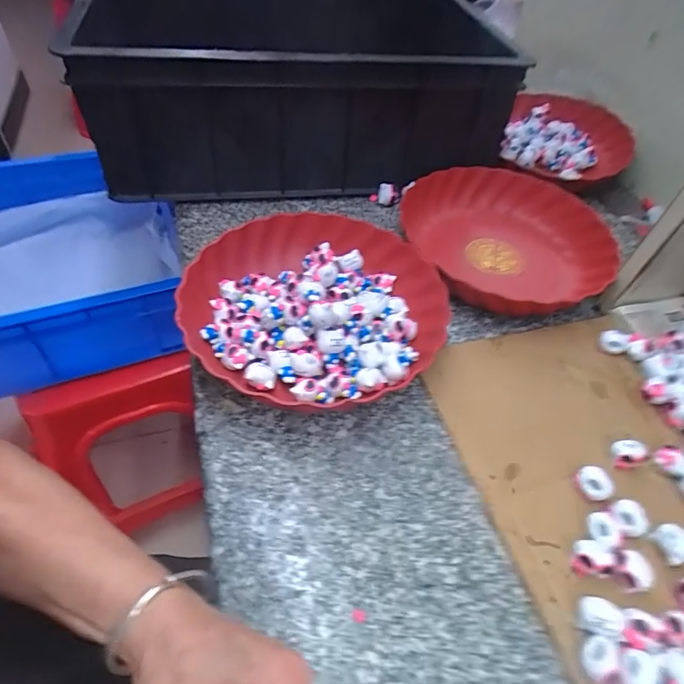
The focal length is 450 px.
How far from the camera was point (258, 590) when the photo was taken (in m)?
0.306

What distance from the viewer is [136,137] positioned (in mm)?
537

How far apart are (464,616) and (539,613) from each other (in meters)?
0.052

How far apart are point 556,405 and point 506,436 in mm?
64

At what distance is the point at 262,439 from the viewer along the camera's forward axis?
378 mm

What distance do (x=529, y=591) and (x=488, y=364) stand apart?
19.6 centimetres

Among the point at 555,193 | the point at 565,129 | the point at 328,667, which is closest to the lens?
the point at 328,667

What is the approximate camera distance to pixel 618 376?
1.449 feet

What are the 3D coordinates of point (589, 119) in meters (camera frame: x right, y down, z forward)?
(0.382, -0.342, 0.698)

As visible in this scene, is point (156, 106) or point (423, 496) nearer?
point (423, 496)

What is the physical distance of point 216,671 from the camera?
198mm

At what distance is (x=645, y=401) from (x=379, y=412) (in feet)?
0.818

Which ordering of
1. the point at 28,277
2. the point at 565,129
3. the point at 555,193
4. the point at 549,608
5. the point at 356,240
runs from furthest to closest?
1. the point at 28,277
2. the point at 565,129
3. the point at 555,193
4. the point at 356,240
5. the point at 549,608

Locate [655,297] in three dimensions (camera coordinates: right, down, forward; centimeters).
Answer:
(34.2, -4.8, 49.3)

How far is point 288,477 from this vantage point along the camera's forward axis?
359 millimetres

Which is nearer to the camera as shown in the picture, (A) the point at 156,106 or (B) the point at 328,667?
(B) the point at 328,667

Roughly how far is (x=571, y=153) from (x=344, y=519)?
2.046 feet

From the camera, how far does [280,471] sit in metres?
0.362

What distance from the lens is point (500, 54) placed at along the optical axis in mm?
501

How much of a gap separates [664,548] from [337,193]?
51.2 cm

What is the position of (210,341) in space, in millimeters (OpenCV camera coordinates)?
(-121, 0, 417)

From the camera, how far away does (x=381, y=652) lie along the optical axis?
0.289m

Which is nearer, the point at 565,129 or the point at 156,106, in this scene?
the point at 156,106
